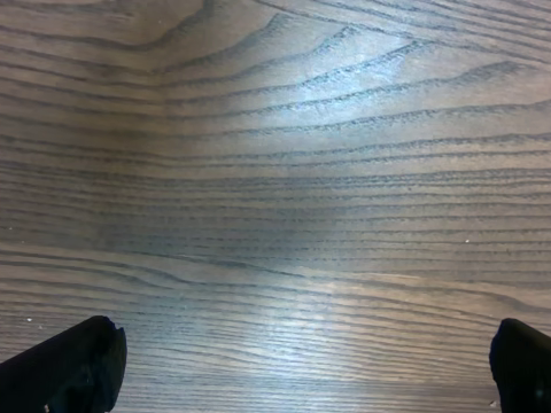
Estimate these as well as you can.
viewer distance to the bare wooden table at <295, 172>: 0.185 m
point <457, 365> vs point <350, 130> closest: point <350, 130>
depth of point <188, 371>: 0.215 m
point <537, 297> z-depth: 0.216 m
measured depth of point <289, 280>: 0.202 m
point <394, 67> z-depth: 0.173 m
